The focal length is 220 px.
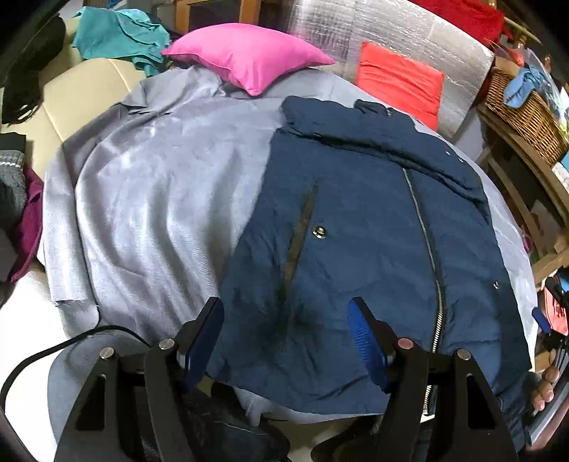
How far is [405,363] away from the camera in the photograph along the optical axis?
6.1cm

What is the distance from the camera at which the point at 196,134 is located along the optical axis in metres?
0.328

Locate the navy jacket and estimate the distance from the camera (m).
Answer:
[359, 227], 0.230 m

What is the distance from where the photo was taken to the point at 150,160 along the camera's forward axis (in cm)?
28.2

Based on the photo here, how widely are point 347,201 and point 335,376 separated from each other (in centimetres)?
19.0

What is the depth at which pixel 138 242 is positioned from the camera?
0.683 feet

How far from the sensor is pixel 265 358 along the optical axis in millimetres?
148

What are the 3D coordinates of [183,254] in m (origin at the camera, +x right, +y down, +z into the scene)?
(-0.102, 0.011, 0.205)

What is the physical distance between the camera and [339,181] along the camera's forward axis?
27.0 centimetres

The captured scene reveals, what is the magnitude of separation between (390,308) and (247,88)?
1.659 ft

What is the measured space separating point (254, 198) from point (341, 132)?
7.52 inches

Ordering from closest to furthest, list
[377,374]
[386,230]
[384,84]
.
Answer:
[377,374] → [386,230] → [384,84]

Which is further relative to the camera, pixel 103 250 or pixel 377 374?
pixel 103 250

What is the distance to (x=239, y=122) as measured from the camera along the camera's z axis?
36.3cm

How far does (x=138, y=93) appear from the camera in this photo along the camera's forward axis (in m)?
0.370

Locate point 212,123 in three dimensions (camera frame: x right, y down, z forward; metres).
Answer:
(-0.137, -0.229, 0.352)

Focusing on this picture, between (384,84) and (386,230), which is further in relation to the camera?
(384,84)

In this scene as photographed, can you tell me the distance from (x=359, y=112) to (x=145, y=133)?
0.427m

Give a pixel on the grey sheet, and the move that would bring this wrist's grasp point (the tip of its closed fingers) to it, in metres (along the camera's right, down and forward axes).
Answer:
(153, 198), offset (-0.161, -0.090, 0.099)
